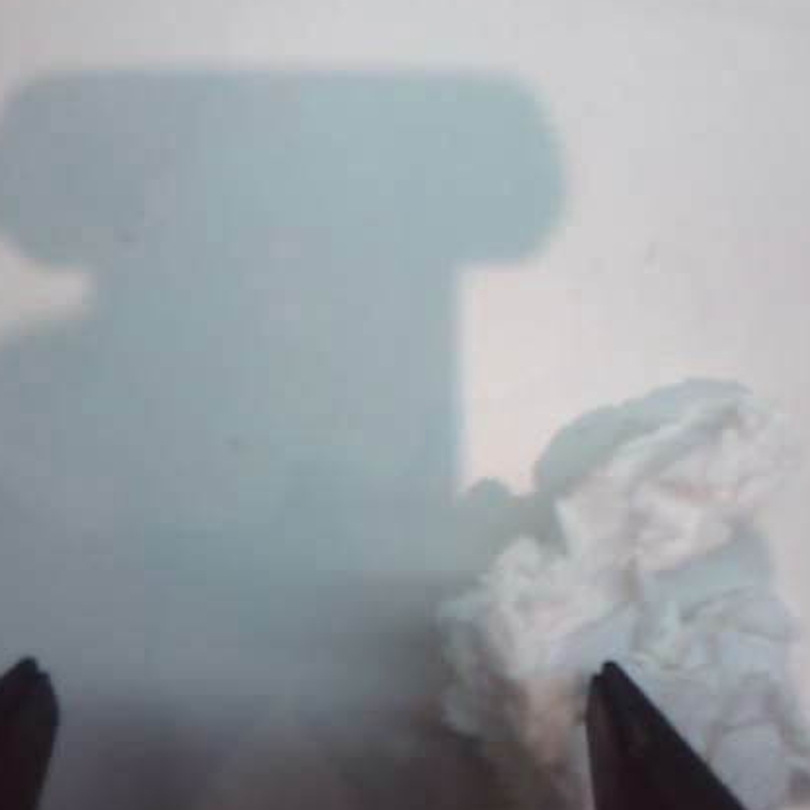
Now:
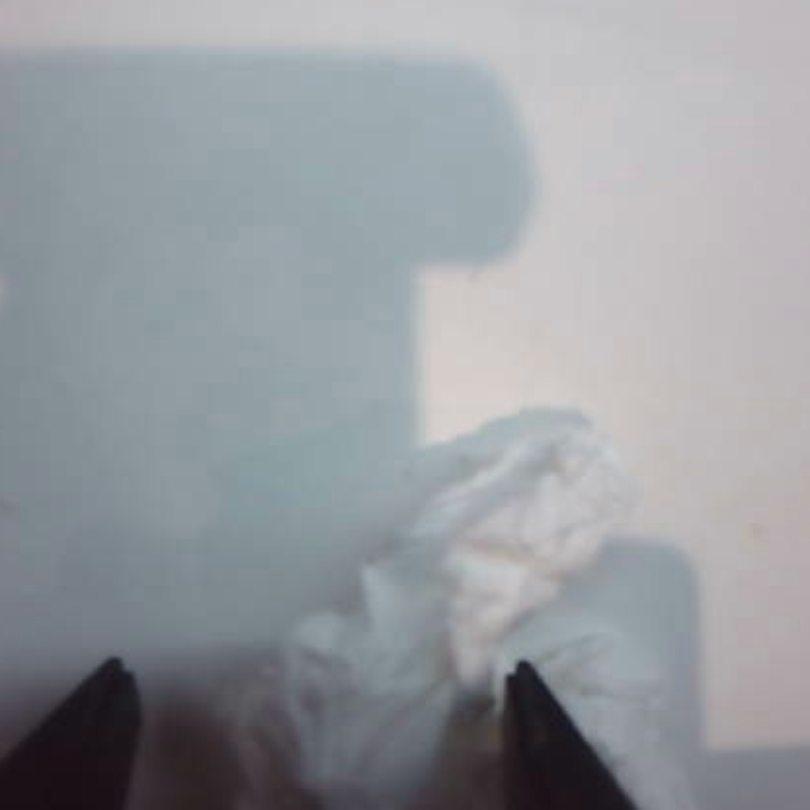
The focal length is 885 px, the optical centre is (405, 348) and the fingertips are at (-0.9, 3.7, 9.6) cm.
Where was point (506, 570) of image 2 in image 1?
[688, 510]
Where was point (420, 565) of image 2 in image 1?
[609, 502]
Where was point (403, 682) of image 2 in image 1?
[587, 606]
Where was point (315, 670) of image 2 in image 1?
[523, 582]
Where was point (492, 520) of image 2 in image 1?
[679, 465]
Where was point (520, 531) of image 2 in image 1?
[705, 475]
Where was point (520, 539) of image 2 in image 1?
[704, 482]
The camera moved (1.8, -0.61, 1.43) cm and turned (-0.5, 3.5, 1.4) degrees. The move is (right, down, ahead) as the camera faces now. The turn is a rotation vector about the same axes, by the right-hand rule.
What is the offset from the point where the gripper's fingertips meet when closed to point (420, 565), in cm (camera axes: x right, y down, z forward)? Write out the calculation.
Match in image 1: (609, 502)
Lens distortion: small
With the camera's turn undone = (609, 502) rotated by (0.5, -3.5, -1.4) degrees = (556, 488)
Shift in x = 556 - 420 = 136 px
Pixels from centre = 556 - 405 = 151 px
Depth = (focal length × move right - pixels from centre × move ahead) / shift = (885 × 1.8 - 151 × 1.43) / 136 = (1593 - 215.93) / 136 = 1377.07 / 136 = 10.1 cm
Right of the camera = (x - centre x) × depth / focal length = (420 - 405) × 10.1 / 885 = 0.2 cm
Down from the camera = (y - centre y) × depth / focal length = (565 - 348) × 10.1 / 885 = 2.5 cm
Offset = (right, down, depth) - fingertips = (0.2, 2.5, 10.1) - (-0.9, 3.7, 9.6) = (1.1, -1.2, 0.5) cm
Between the fingers? maybe
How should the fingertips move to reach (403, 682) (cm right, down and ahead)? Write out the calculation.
Match in image 1: (587, 606)
Lens distortion: small
With the camera's turn undone = (587, 606) rotated by (0.5, -3.5, -1.4) degrees = (537, 591)
Shift in x = 537 - 403 = 134 px
Pixels from centre = 537 - 405 = 132 px
Depth = (focal length × move right - pixels from centre × move ahead) / shift = (885 × 1.8 - 132 × 1.43) / 134 = (1593 - 188.76) / 134 = 1404.24 / 134 = 10.5 cm
Right of the camera = (x - centre x) × depth / focal length = (403 - 405) × 10.5 / 885 = 0.0 cm
Down from the camera = (y - centre y) × depth / focal length = (682 - 348) × 10.5 / 885 = 4.0 cm
Offset = (right, down, depth) - fingertips = (0.0, 4.0, 10.5) - (-0.9, 3.7, 9.6) = (0.9, 0.3, 0.9) cm
Between the fingers? maybe
